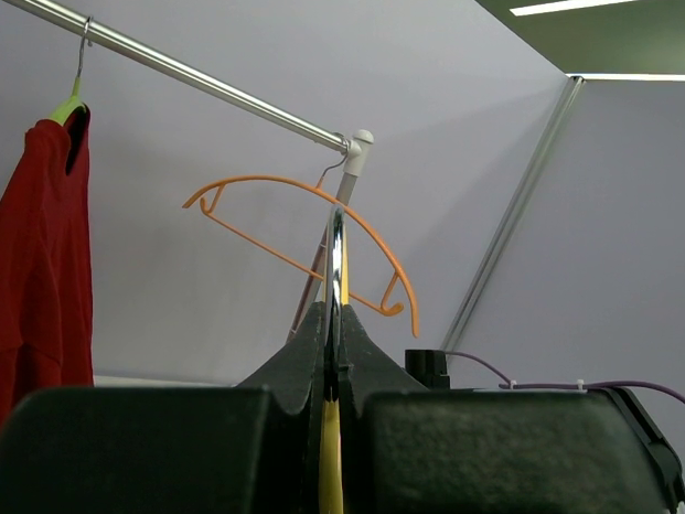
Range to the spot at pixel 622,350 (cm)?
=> Roughly 85.7 centimeters.
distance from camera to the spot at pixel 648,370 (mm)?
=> Roughly 815 millimeters.
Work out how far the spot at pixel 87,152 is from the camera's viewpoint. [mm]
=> Roughly 493 millimeters.
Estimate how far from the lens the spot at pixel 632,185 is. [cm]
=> Roughly 91.7 centimeters.
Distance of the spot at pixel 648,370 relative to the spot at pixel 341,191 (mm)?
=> Roughly 693 millimeters.
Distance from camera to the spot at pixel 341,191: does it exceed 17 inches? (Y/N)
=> Y.
